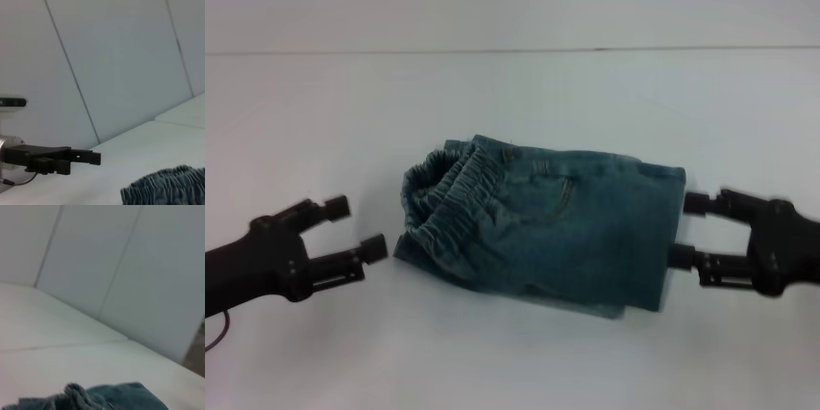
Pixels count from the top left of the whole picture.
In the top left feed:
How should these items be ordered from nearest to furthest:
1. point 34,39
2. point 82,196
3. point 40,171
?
point 40,171 → point 82,196 → point 34,39

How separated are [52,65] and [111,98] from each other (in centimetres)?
21.0

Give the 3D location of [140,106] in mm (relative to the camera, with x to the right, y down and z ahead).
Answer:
(126, 15, 957)

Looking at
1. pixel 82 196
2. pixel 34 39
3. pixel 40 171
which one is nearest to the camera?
pixel 40 171

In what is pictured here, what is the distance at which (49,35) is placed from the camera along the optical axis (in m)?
0.828

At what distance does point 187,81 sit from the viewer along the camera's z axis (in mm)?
1003

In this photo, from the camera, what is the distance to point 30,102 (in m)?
0.831

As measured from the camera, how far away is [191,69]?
1.001 meters

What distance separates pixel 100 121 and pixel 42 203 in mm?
327

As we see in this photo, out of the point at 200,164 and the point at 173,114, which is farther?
the point at 173,114

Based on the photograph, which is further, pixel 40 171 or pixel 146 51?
pixel 146 51

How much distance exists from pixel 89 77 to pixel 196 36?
41.0 cm

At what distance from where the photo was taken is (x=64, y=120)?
34.30 inches

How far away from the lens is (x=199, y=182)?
1.434ft

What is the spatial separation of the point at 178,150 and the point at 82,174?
0.822ft

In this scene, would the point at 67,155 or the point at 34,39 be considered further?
the point at 34,39

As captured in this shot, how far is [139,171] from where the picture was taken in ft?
2.084

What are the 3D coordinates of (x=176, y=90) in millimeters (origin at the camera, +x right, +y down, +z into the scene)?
(258, -42, 995)

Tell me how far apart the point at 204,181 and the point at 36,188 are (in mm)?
474

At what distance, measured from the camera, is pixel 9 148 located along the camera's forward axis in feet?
1.663

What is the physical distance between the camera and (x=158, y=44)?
3.104 feet

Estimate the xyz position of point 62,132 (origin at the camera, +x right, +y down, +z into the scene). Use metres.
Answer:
(-0.119, 0.091, 0.874)

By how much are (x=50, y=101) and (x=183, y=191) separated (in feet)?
1.703
